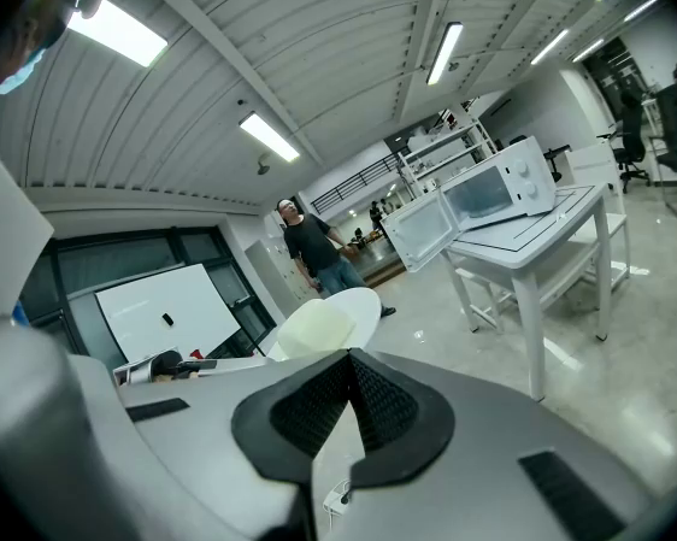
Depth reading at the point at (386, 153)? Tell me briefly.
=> About 372 centimeters from the camera.
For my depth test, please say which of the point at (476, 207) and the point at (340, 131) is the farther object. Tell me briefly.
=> The more distant is the point at (340, 131).
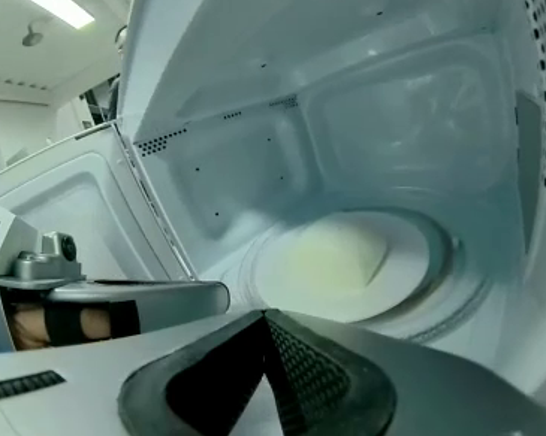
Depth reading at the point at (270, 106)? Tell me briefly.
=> About 31 centimeters from the camera.
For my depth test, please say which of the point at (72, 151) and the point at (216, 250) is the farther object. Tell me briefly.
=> The more distant is the point at (216, 250).
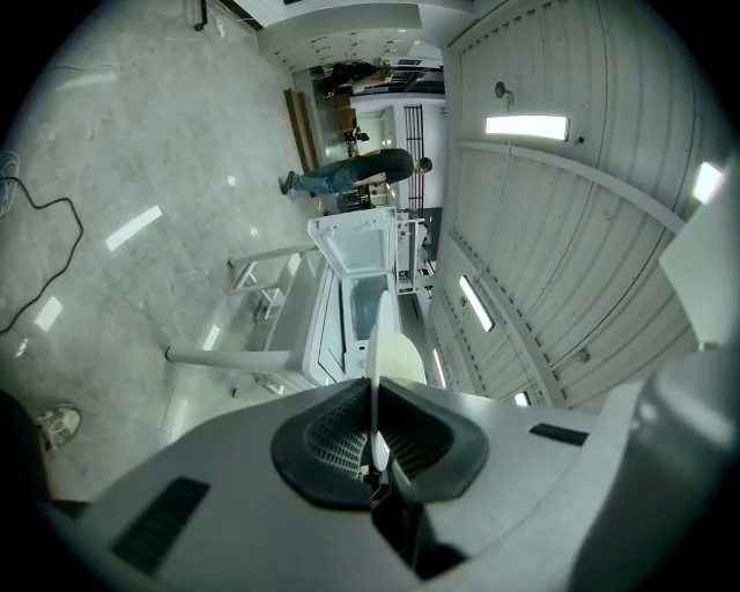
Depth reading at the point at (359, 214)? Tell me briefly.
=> About 43 centimeters from the camera.
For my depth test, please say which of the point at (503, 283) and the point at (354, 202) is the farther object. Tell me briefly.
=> The more distant is the point at (354, 202).
